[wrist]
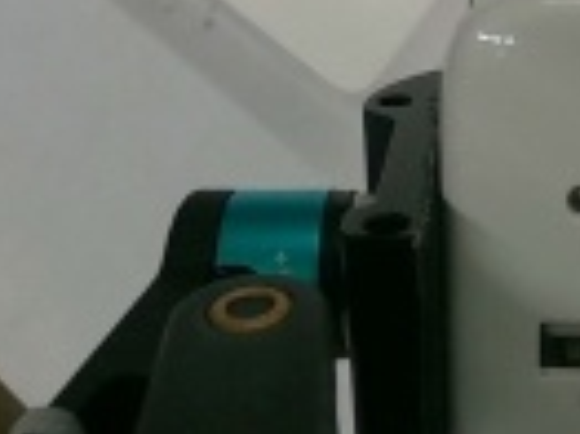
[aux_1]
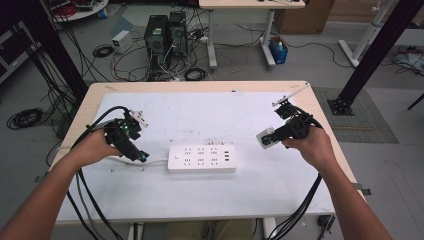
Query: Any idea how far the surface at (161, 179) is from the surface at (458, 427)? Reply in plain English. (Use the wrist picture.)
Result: About 21cm.
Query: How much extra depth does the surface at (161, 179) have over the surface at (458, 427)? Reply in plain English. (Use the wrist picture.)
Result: 20cm behind.
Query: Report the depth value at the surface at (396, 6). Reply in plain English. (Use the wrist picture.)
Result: Close to 23cm.
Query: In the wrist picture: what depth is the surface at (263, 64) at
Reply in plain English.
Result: The depth is 28cm.
